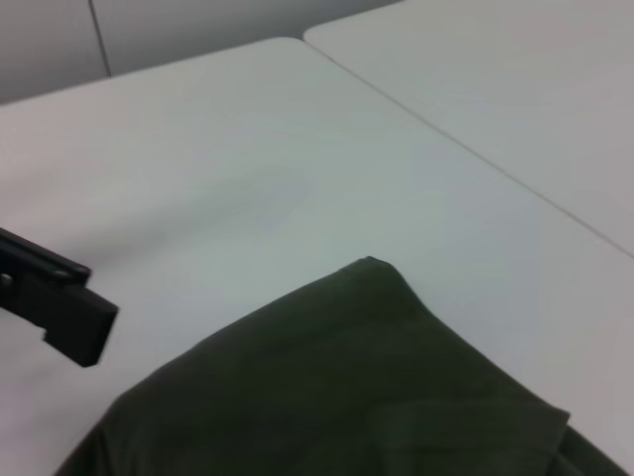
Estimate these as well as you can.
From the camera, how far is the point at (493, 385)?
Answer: 325 millimeters.
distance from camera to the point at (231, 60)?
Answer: 663 millimeters.
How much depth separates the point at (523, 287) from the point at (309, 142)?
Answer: 146 millimeters.
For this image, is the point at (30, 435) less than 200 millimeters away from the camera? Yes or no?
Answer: No.
